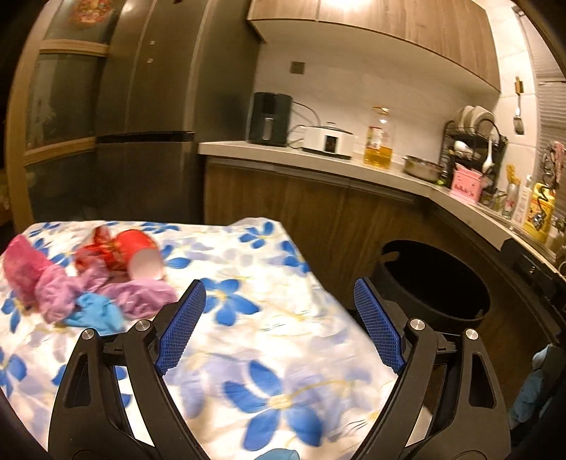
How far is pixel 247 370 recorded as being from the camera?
0.182 meters

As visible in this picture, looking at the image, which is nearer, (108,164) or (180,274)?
(180,274)

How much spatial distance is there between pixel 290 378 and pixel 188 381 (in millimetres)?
103

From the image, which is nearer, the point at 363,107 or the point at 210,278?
the point at 210,278

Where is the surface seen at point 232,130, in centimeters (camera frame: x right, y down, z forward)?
(-27.0, -53.1, 110.4)

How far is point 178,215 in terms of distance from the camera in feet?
2.813

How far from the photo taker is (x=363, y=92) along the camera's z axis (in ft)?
3.594

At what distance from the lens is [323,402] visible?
154 mm

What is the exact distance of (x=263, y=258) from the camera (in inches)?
16.09

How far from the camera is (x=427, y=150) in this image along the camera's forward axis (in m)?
1.131

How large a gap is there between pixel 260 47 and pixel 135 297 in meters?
1.548

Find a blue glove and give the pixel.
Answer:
[95, 313]

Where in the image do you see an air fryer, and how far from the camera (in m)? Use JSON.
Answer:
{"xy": [269, 118], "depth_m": 1.019}

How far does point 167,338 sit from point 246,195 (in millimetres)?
861

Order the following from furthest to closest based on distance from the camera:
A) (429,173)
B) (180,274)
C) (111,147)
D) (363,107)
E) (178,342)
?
(363,107) > (429,173) > (111,147) > (180,274) > (178,342)

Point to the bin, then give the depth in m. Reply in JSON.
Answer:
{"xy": [435, 286], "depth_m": 0.352}

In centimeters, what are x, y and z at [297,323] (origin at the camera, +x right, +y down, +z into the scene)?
(2.2, 12.8, 25.9)

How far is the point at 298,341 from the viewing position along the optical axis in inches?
9.00

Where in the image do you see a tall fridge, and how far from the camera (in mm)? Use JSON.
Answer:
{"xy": [148, 116], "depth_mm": 710}

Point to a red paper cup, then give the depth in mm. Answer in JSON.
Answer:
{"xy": [139, 256], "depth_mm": 223}

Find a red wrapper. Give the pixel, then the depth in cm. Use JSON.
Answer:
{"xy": [97, 251], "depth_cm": 20.6}

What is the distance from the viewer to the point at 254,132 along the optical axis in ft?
3.518

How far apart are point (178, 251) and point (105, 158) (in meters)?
1.001
